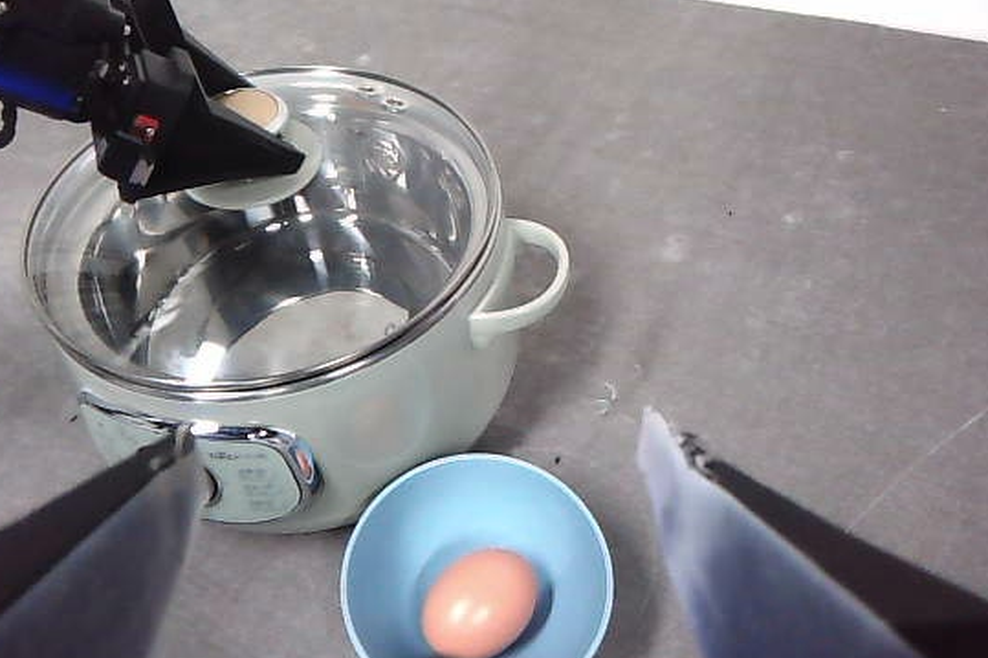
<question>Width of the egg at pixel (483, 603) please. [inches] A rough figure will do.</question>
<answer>2 in</answer>
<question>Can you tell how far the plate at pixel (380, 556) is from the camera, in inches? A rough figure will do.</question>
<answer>16 in</answer>
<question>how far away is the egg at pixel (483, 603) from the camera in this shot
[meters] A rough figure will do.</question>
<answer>0.37 m</answer>
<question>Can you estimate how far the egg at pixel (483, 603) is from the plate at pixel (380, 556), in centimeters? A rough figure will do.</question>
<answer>5 cm</answer>
